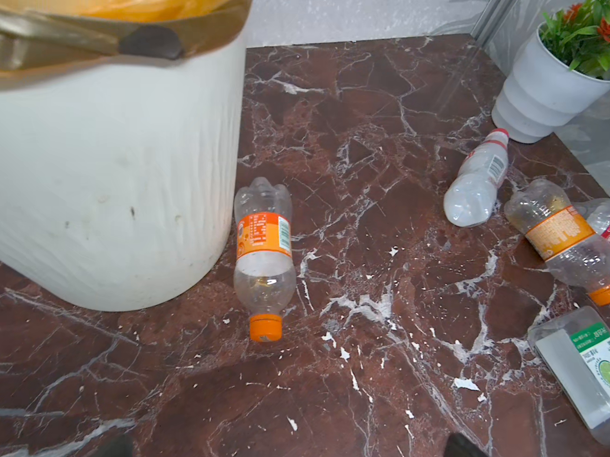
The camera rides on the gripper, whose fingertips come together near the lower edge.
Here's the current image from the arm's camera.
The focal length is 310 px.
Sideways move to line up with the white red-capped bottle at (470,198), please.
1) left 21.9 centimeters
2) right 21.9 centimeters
2
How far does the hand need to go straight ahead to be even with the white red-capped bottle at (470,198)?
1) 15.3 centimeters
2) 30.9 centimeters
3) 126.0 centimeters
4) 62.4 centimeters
2
